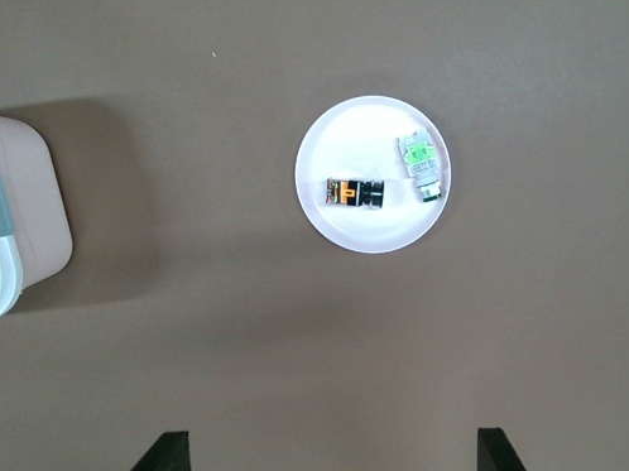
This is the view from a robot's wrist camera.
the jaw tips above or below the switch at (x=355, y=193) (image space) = below
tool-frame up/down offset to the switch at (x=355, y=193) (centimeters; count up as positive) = 9
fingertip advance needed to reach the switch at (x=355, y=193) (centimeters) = 42
